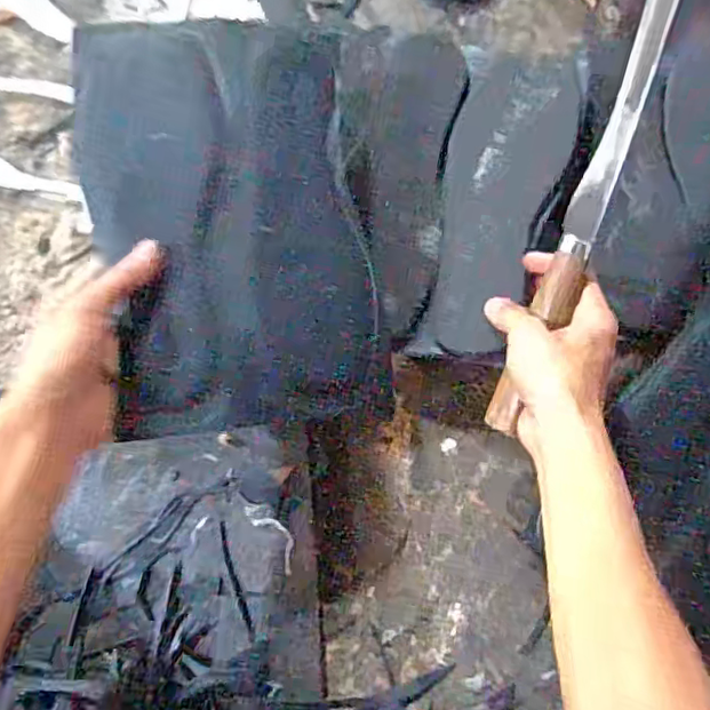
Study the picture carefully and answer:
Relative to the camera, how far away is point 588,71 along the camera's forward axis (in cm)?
53.7

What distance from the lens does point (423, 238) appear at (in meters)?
0.51

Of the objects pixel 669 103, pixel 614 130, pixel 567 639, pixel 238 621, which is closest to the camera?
pixel 567 639

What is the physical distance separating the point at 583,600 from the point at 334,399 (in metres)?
0.24

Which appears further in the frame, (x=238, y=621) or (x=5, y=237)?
(x=5, y=237)

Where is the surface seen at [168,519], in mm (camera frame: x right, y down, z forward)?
(-145, 130, 507)

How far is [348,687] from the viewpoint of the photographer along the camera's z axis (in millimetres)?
472

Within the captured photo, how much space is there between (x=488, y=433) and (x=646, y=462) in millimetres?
148

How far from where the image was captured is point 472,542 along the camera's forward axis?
496 millimetres

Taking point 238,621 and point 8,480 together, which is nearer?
point 8,480

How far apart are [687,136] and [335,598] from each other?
1.589 ft

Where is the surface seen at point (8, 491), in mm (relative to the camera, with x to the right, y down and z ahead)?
(-184, 74, 348)

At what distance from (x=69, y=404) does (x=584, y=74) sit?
460 mm

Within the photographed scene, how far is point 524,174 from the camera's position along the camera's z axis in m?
0.51

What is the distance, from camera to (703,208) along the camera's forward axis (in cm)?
55.3

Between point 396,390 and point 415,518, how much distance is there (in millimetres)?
101

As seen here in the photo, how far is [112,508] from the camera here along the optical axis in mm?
510

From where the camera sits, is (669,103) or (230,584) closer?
(230,584)

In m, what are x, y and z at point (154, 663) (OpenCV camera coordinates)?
(-0.145, 0.226, 0.469)

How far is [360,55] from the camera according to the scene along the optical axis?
54.3 cm

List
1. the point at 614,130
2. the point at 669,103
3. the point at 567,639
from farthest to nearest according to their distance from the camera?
the point at 669,103 > the point at 614,130 > the point at 567,639

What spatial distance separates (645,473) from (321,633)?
0.969 ft

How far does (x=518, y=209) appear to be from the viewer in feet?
1.64
